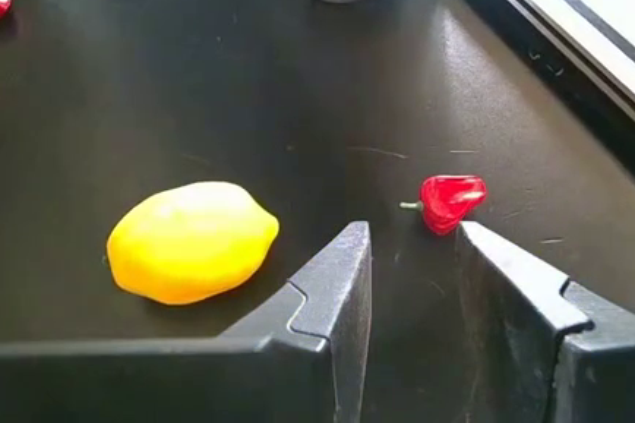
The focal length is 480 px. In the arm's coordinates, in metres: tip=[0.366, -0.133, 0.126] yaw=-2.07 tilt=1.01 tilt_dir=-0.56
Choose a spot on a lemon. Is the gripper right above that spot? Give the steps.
Lemon: pixel (193, 243)
Where the gripper would land: (371, 376)
Error right in the picture ≈ -0.077 m
Error up in the picture ≈ 0.039 m
Picture right, in the arm's axes = (cos(yaw), sin(yaw)) = (cos(-2.07), sin(-2.07)) = (-0.479, -0.878)
Picture up, in the arm's axes = (-sin(yaw), cos(yaw)) = (0.878, -0.479)
Move = error right * picture right + error up * picture up = -0.077 * (-0.479, -0.878) + 0.039 * (0.878, -0.479) = (0.071, 0.049) m
Goal = tip + move = (0.366, -0.133) + (0.071, 0.049) = (0.437, -0.084) m
Distance to move = sqrt(0.071^2 + 0.049^2) = 0.086 m
Lined up (within 0.02 m)? 0.086 >= 0.02, so no
